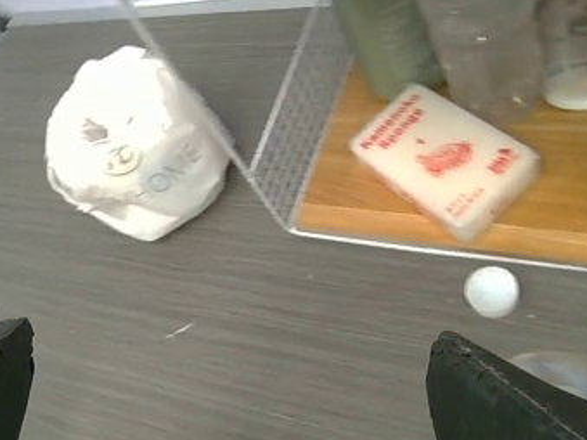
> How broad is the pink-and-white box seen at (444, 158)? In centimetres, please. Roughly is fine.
7 centimetres.
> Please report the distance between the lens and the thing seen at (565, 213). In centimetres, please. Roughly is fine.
42 centimetres.
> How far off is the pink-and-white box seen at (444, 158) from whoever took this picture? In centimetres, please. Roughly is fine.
45 centimetres.
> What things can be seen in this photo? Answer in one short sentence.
There is a crumpled white bag, a white package with red printing, some bottle-like containers, a clear panel, a small round white object and dark gripper fingers on or around a grey wood-grain surface.
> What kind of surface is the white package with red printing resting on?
A light brown wooden surface
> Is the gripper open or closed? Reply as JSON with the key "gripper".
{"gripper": "open"}
